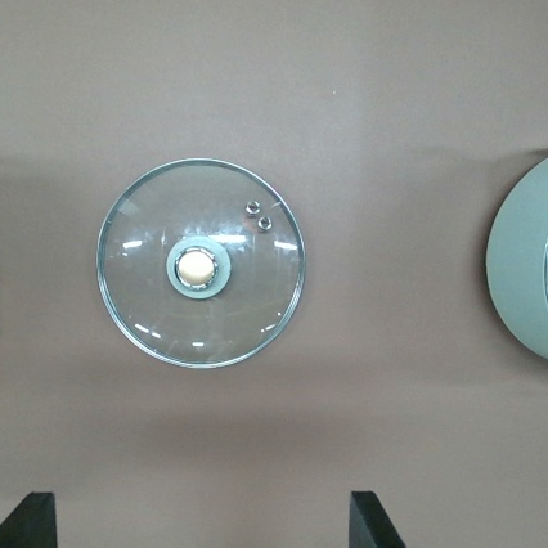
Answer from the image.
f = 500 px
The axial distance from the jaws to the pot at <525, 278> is 0.32 m.
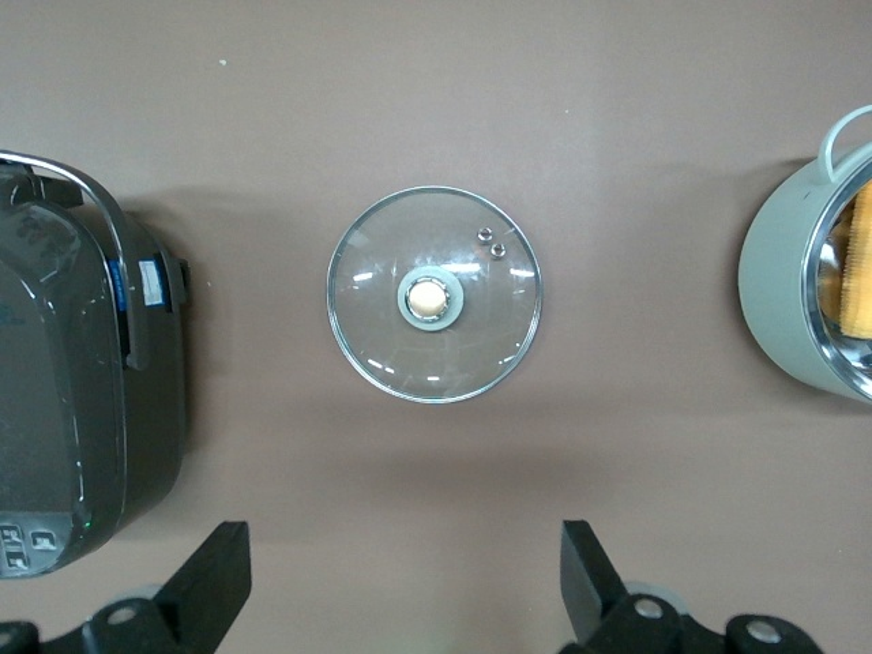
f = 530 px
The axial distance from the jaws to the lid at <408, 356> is 0.44 m.
